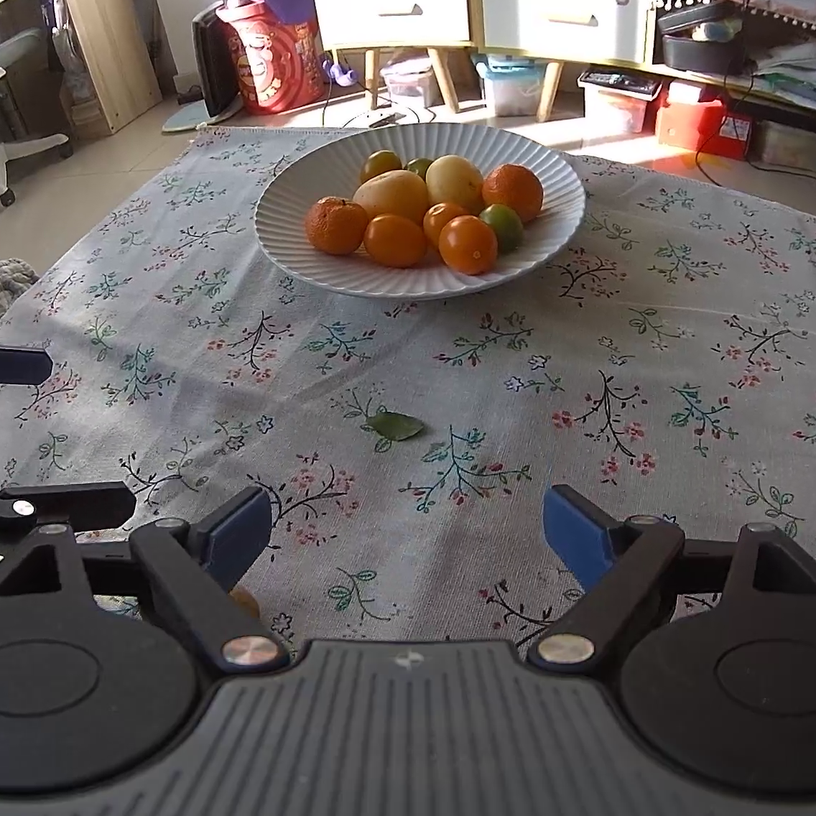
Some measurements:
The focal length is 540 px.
**Question:** Which is at a greater distance from the camera, the white ribbed plate located at <325, 172> or the green leaf located at <393, 425>?
(a) the green leaf
(b) the white ribbed plate
**Answer:** b

**Question:** How much jaw opening does the smooth fruit located at <469, 246> require?
(a) 3.2 cm
(b) 8.6 cm
(c) 5.2 cm
(d) 14.2 cm
**Answer:** a

